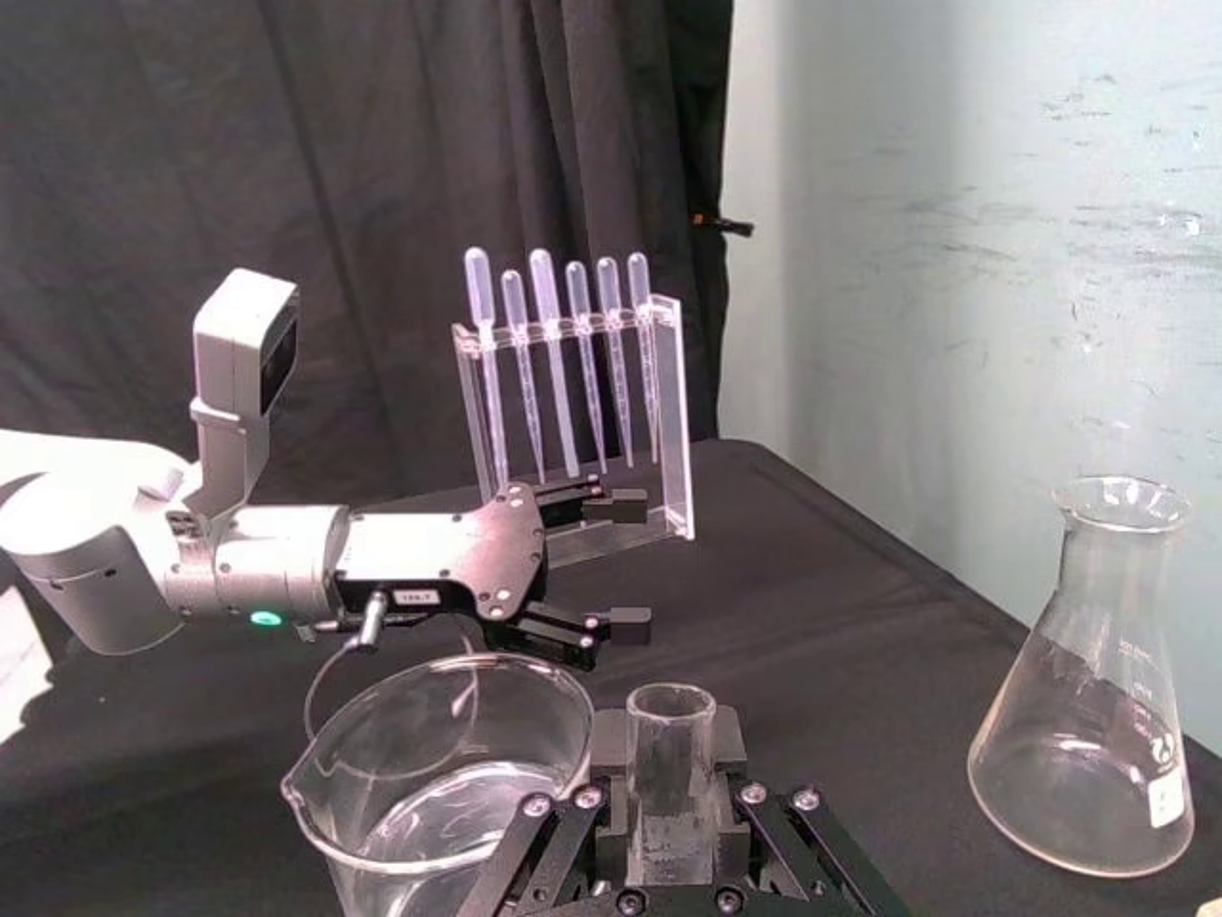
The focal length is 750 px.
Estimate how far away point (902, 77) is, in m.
0.873
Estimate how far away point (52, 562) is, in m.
0.328
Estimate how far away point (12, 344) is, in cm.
114.9
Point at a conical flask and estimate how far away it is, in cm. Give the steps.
Location: (1075, 759)
Edges: (1076, 480), (1081, 872)
Span in pixels = √((1081 − 1076)² + (872 − 480)²) = 392 px
Physical span ≈ 16.0 cm
Distance = focal length × physical span / span in pixels = 750 × 16.0 / 392 = 30.6 cm
